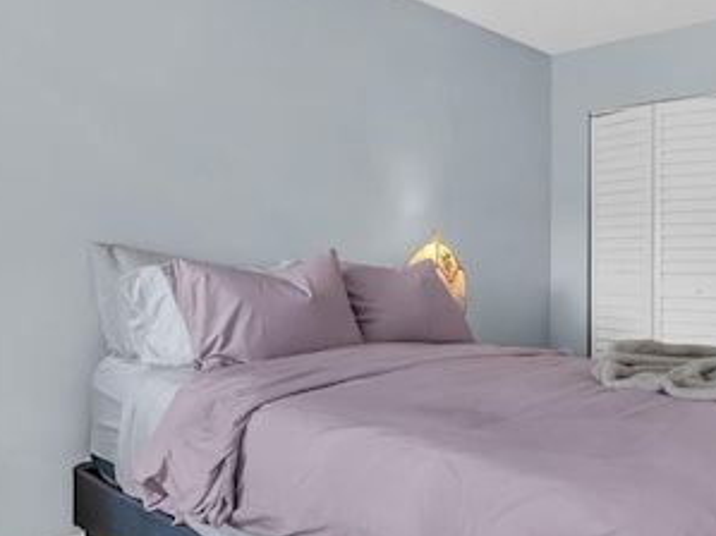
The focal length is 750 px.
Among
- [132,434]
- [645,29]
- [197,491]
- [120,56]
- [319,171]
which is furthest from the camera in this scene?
[645,29]

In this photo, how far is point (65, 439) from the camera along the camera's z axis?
256 centimetres

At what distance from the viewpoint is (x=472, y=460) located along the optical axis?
1.40 metres

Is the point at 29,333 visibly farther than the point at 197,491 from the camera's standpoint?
Yes

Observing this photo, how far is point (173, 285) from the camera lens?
2395 millimetres

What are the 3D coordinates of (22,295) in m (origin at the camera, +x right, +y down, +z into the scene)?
(-1.08, 0.09, 2.45)

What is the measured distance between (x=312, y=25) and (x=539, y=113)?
2.02m

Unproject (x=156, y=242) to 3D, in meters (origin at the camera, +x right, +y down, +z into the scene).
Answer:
(-0.74, -0.09, 2.78)

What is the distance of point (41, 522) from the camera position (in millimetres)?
2512

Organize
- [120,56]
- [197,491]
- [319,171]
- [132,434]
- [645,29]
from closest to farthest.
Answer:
[197,491] < [132,434] < [120,56] < [319,171] < [645,29]

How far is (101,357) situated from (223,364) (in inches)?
24.1

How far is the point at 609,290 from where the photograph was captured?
4682 mm

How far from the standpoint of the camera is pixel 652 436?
151 cm

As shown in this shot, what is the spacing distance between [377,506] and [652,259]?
11.5ft

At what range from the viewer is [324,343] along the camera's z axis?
8.30 ft

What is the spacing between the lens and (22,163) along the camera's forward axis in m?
2.45

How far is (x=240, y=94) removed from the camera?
3.05m

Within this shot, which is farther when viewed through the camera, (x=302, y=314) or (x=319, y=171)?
(x=319, y=171)

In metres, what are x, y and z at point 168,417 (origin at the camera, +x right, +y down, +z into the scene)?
(-0.52, 0.41, 2.08)

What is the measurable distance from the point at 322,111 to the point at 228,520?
79.7 inches

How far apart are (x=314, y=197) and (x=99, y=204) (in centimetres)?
102

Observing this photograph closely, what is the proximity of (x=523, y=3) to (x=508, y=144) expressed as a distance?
0.87 metres

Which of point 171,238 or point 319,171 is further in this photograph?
point 319,171
